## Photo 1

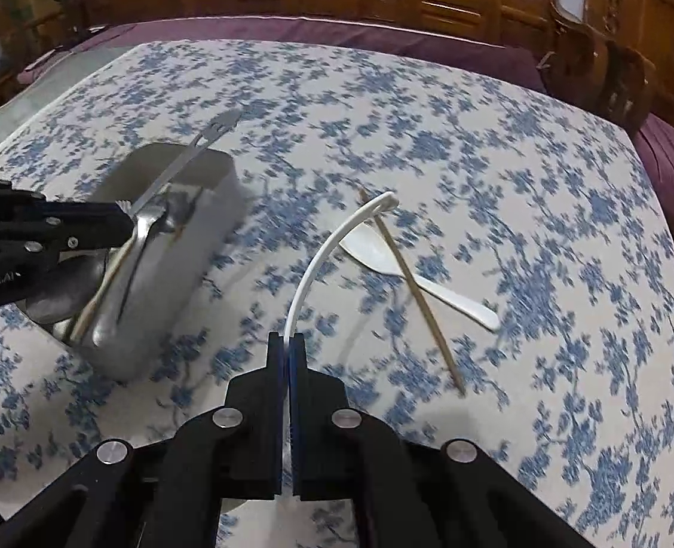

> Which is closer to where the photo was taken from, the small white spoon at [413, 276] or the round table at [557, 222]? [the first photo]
The small white spoon.
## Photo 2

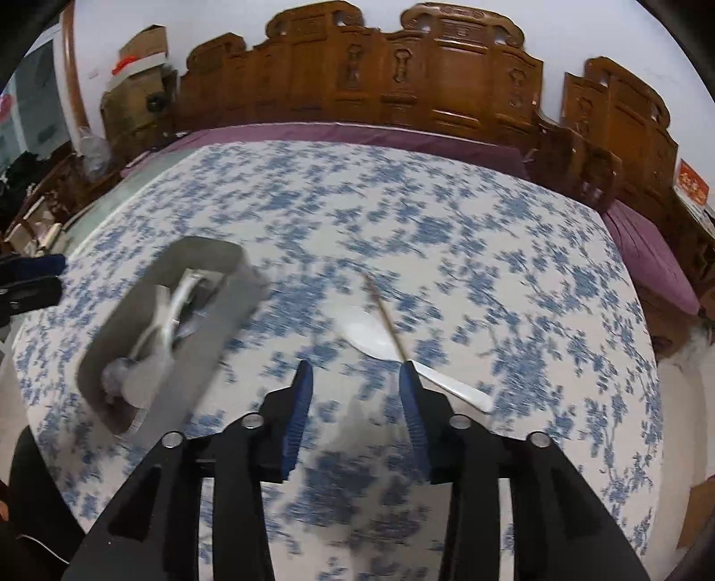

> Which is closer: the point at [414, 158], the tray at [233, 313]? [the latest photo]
The tray at [233, 313].
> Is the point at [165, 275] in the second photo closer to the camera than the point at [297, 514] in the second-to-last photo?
No.
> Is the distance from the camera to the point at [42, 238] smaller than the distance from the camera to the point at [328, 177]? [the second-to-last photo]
Yes.
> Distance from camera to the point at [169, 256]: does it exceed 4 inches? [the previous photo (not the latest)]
Yes.
